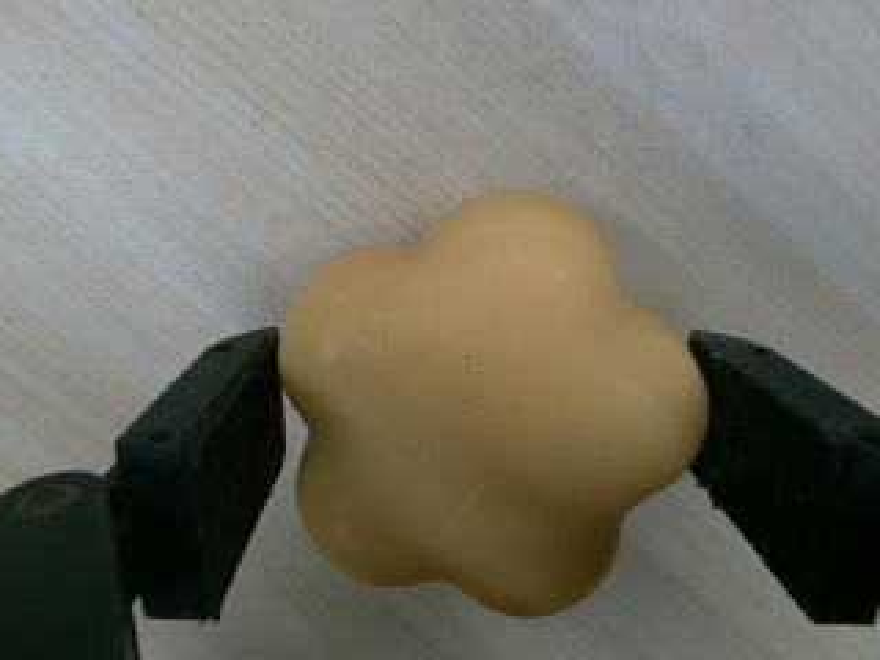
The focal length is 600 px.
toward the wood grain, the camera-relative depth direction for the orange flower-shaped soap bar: farther
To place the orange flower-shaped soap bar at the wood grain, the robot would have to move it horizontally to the left in the image.
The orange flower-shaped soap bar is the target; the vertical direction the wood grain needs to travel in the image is down.
